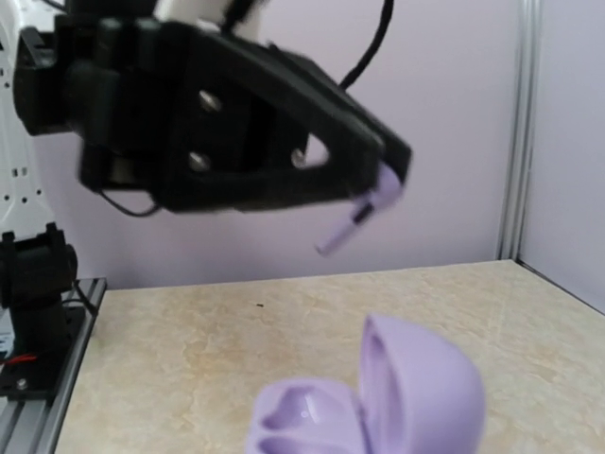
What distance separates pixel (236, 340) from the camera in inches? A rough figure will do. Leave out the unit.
23

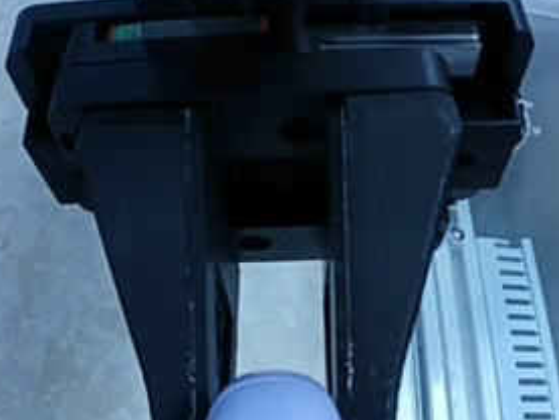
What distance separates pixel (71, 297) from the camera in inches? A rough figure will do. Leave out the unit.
15

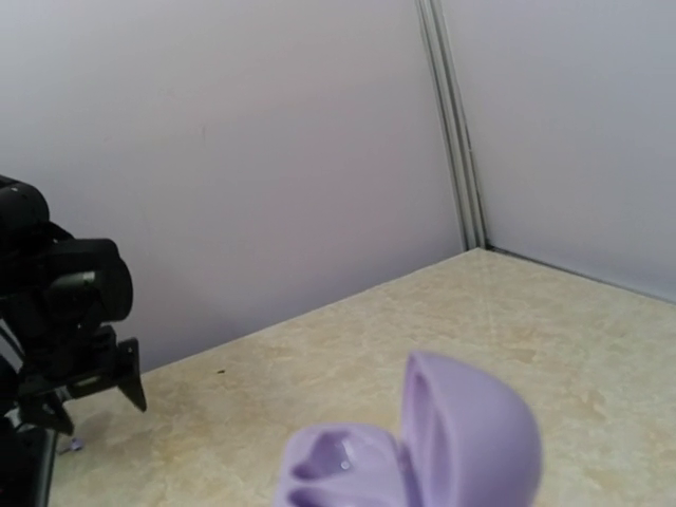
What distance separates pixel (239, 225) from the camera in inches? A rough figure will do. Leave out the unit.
31

